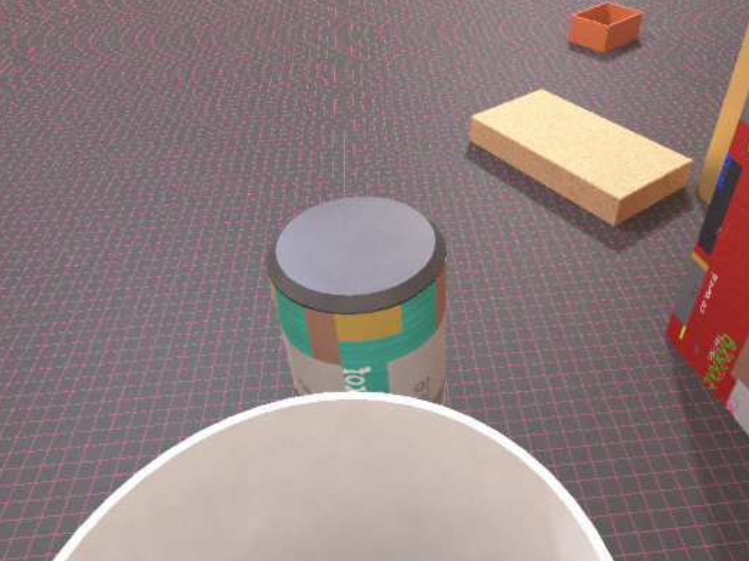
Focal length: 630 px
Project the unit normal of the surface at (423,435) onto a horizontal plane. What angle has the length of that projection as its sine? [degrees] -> 89°.
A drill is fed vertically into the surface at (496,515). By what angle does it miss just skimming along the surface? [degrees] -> 2°.
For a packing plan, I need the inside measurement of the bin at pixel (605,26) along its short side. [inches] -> 1.8 inches.
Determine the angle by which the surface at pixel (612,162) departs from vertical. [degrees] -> 90°.
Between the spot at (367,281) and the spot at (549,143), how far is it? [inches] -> 12.0 inches.
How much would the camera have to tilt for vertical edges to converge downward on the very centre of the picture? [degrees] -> 49°.
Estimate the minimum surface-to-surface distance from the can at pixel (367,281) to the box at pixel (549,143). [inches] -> 7.7 inches.
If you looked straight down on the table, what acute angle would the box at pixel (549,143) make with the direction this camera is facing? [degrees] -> 31°.
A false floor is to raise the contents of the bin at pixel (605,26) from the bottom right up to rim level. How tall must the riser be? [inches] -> 1.0 inches.
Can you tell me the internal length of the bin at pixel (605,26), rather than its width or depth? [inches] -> 2.4 inches.
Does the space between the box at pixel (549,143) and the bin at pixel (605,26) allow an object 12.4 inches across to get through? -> No.
